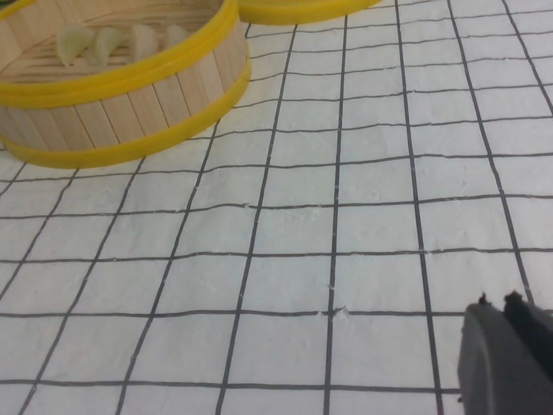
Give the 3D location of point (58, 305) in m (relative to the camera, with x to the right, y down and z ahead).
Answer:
(-0.125, 0.056, 0.300)

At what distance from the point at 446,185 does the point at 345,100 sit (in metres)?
0.118

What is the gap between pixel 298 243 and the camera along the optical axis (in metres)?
0.301

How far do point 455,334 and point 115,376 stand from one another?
0.167m

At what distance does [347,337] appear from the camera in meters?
0.252

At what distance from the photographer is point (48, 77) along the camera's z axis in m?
0.453

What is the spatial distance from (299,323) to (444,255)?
0.086 meters

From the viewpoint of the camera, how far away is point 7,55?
478 mm

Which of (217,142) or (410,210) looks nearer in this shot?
(410,210)

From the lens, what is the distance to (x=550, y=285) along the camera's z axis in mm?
252

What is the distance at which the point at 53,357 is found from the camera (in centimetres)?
27.5

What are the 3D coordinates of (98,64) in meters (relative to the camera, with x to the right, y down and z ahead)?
(-0.153, -0.123, 0.454)

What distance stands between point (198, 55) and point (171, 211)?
11.7 centimetres

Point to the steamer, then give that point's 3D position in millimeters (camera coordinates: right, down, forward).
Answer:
[116, 109], at (-111, -68, 366)

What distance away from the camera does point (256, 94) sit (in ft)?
1.395

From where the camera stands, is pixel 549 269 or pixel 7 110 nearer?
pixel 549 269

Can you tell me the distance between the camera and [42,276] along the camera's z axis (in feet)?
1.044

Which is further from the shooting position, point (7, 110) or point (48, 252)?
point (7, 110)
